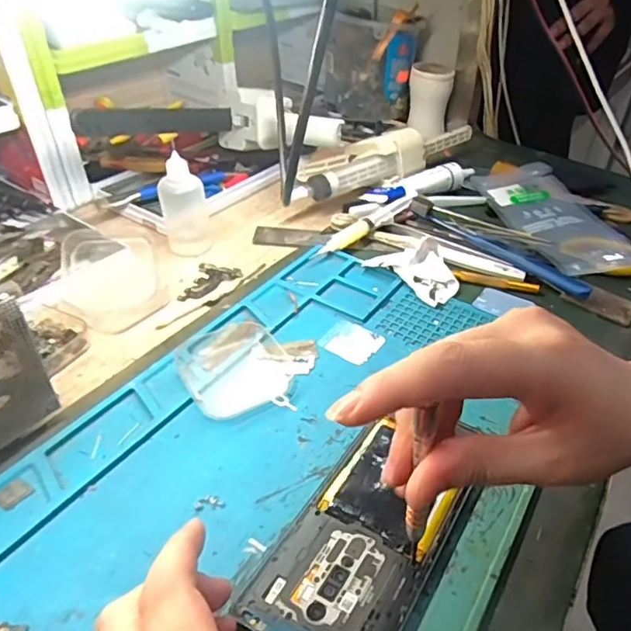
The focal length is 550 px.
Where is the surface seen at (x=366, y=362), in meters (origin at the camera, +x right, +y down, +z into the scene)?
(0.038, 0.033, 0.382)

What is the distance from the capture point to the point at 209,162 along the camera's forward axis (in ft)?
1.937

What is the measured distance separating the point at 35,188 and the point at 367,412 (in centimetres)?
44.5

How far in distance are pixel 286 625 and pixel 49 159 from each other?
42.7 centimetres

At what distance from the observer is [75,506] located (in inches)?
11.96

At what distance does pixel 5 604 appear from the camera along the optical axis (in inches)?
10.43

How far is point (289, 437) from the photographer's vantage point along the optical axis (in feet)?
1.094

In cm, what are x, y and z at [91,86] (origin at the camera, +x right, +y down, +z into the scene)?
(-22.6, -23.9, 63.0)

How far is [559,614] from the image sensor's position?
0.248 m

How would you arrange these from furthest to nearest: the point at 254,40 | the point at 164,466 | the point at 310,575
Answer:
the point at 254,40, the point at 164,466, the point at 310,575

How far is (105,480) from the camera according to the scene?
0.317 m

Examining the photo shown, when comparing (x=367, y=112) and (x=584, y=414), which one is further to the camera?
(x=367, y=112)

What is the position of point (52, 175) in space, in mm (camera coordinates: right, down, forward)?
(-217, -118, 514)

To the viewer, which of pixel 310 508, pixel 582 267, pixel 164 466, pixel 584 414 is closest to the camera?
pixel 584 414

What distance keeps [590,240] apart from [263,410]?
1.135 ft

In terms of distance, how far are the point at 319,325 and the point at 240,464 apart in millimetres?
127

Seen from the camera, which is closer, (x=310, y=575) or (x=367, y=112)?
(x=310, y=575)

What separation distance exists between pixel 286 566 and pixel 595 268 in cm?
36.6

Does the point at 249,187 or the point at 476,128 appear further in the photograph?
the point at 476,128

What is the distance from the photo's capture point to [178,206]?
47.1 cm

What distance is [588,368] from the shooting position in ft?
0.632

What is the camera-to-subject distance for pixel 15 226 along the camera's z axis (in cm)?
48.2

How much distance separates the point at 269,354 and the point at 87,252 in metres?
0.200
